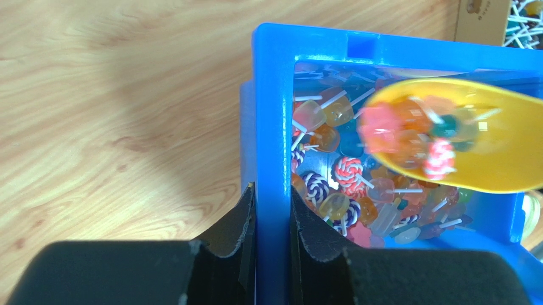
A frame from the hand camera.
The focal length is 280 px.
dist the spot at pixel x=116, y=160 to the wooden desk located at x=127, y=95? 5.4 centimetres.
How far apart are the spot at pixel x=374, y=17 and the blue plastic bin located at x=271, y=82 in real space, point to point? 22.0 centimetres.
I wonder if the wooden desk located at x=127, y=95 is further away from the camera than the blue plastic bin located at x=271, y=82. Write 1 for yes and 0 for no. 1
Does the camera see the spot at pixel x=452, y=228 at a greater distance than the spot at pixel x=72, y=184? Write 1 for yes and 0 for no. 1
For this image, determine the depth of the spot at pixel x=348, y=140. 22.0 centimetres.
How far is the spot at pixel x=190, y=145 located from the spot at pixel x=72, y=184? 9.5 centimetres.
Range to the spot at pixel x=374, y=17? 26.2 centimetres.
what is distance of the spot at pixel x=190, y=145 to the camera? 23.9 centimetres.
